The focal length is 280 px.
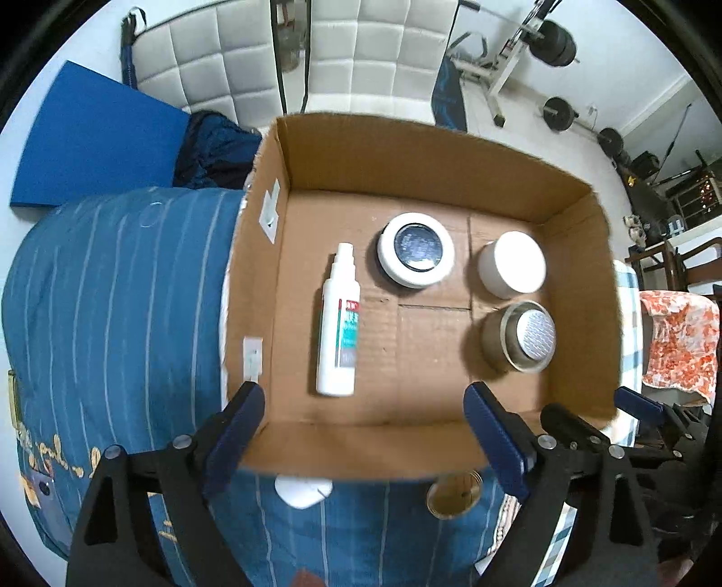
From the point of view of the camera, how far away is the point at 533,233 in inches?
12.23

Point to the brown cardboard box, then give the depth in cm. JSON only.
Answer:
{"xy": [405, 149], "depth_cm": 22.1}

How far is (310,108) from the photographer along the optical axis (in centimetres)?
66.1

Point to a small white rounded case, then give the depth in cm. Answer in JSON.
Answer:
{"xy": [304, 492], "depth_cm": 23.3}

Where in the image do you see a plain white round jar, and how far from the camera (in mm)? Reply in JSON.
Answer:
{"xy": [512, 263], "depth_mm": 258}

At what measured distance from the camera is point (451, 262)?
264mm

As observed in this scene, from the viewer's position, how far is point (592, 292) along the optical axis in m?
0.22

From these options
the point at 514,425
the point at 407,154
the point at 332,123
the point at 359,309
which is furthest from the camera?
the point at 359,309

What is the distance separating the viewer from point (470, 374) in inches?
10.97

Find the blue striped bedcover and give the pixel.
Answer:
[112, 294]

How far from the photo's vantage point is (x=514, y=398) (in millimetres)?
280

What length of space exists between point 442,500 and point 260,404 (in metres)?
0.24

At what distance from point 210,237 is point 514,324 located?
0.32 m

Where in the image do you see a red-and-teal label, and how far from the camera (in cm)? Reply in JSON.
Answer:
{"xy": [343, 321], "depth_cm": 23.8}

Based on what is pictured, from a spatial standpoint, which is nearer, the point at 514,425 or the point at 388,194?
the point at 514,425

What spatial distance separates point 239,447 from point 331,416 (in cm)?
17.9

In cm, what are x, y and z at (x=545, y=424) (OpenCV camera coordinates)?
(9.0, 5.8, 10.7)

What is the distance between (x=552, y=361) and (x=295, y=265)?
318 millimetres

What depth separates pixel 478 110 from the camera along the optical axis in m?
1.28

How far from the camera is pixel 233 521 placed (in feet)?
0.73

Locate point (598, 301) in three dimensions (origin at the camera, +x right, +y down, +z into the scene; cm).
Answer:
(24.5, -0.6, 21.2)

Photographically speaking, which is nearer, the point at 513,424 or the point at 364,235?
the point at 513,424
